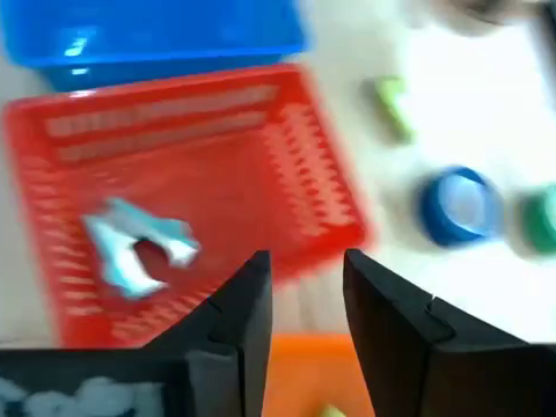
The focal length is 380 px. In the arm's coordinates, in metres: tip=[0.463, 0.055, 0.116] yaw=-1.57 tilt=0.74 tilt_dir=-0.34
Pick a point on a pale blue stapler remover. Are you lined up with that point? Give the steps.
Pale blue stapler remover: at (121, 257)
Going straight down, the gripper lands at: (235, 305)
Error right in the image: about -0.065 m
Error up in the image: about 0.022 m
Image right, in the arm's axes = (cos(yaw), sin(yaw)) = (cos(-1.57), sin(-1.57)) = (0.001, -1.000)
Image up, in the arm's axes = (-sin(yaw), cos(yaw)) = (1.000, 0.001)
Move = error right * image right + error up * image up = -0.065 * (0.001, -1.000) + 0.022 * (1.000, 0.001) = (0.022, 0.065) m
New position = tip + move = (0.463, 0.055) + (0.022, 0.065) = (0.485, 0.120) m
Length of the move = sqrt(0.022^2 + 0.065^2) = 0.069 m
Lined up (within 0.02 m)? 0.069 >= 0.02, so no
